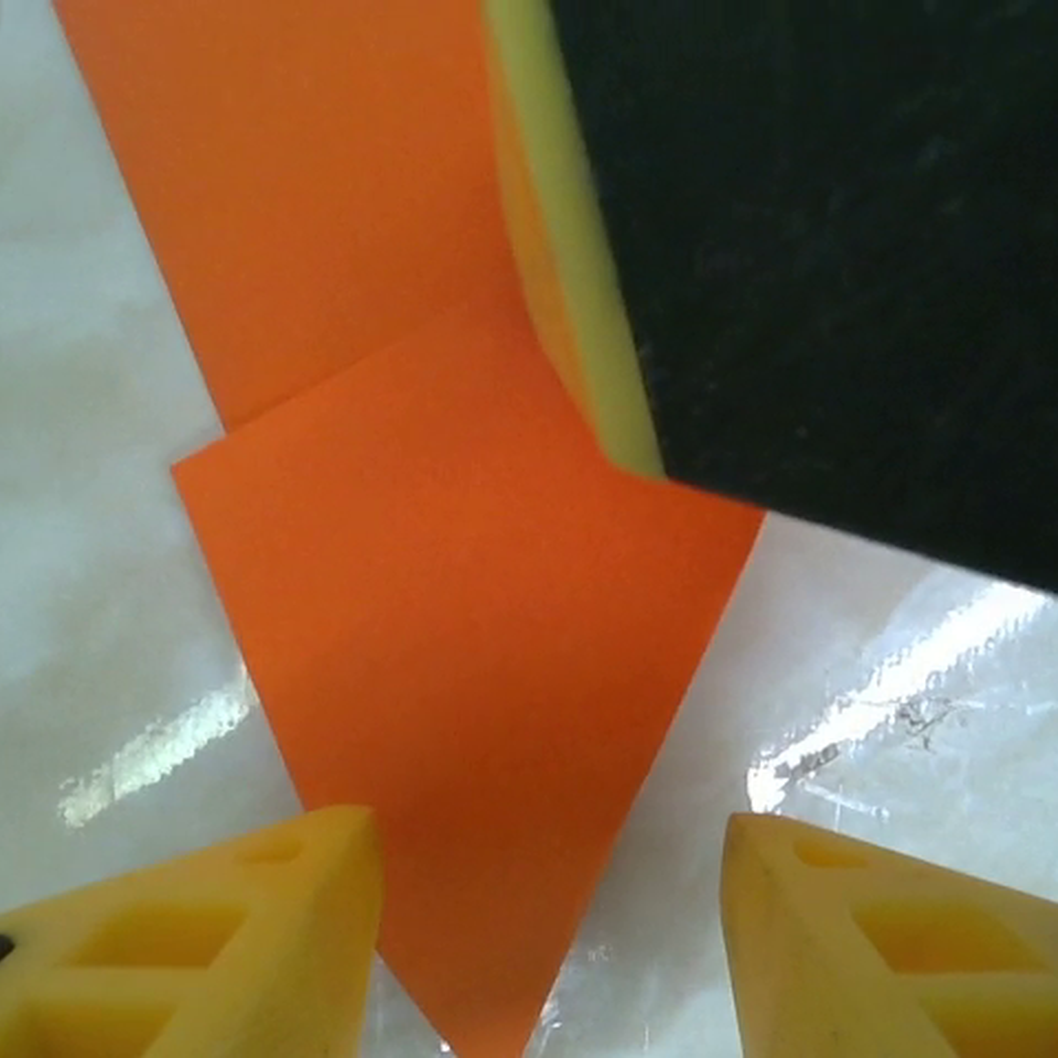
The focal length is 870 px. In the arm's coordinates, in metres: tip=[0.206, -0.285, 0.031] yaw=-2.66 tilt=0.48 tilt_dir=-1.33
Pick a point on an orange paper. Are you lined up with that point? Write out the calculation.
Orange paper: pixel (474, 611)
Going straight down, the gripper lands at: (536, 804)
Offset right in the image: about -0.008 m
Offset up in the image: about 0.024 m
Image right, in the arm's axes = (cos(yaw), sin(yaw)) = (cos(-2.66), sin(-2.66)) = (-0.886, -0.463)
Image up, in the arm's axes = (-sin(yaw), cos(yaw)) = (0.463, -0.886)
Move = offset right * image right + offset up * image up = -0.008 * (-0.886, -0.463) + 0.024 * (0.463, -0.886) = (0.018, -0.018) m
New position = tip + move = (0.206, -0.285) + (0.018, -0.018) = (0.224, -0.303) m
Length of the move = sqrt(0.018^2 + (-0.018)^2) = 0.025 m
Lined up (within 0.02 m)? 0.025 >= 0.02, so no
